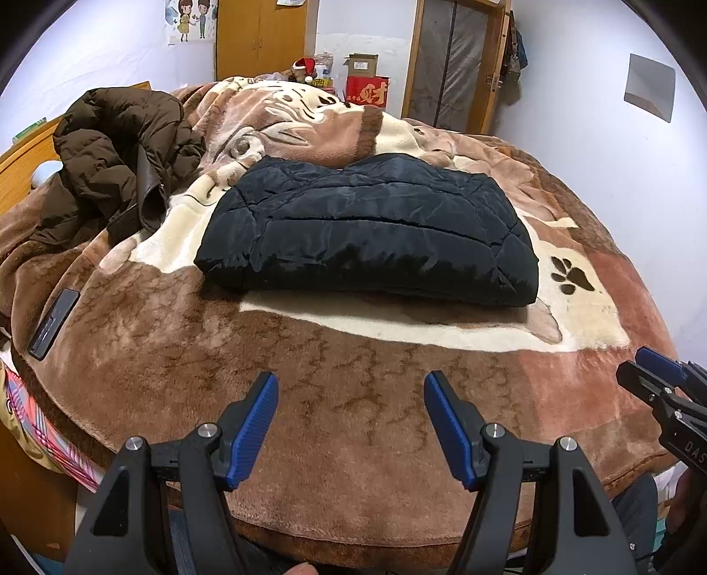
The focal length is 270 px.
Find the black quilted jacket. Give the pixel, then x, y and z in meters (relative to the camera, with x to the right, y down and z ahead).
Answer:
[371, 230], at (0.026, -0.086, 0.311)

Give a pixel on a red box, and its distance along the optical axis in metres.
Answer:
(367, 90), 1.991 metres

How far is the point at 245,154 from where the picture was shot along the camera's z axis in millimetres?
579

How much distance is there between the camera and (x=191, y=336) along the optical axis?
1.004 ft

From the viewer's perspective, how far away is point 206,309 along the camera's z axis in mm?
335

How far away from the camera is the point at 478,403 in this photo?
27.0cm

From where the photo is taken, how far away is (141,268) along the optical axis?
1.237 feet

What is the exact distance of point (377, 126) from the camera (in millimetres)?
655

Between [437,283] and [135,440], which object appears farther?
[437,283]

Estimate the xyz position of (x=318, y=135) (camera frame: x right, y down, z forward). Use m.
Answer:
(-0.083, -0.456, 0.629)

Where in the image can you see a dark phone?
(54, 322)

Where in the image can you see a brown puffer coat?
[119, 150]

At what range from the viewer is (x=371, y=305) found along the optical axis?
0.369m

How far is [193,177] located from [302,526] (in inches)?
29.87

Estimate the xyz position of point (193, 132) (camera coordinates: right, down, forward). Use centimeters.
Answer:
(-41.7, -45.9, 53.1)

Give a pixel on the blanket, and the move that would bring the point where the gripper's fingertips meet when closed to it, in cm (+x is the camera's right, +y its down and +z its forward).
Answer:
(353, 354), offset (0.5, 2.3, 18.3)

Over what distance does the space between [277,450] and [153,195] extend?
0.521m

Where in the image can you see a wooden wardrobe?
(261, 40)

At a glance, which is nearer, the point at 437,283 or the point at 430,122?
the point at 437,283

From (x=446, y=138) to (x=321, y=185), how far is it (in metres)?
0.613

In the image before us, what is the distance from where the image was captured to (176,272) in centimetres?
37.5

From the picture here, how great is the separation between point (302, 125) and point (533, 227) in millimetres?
649

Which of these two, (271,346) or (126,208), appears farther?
(126,208)
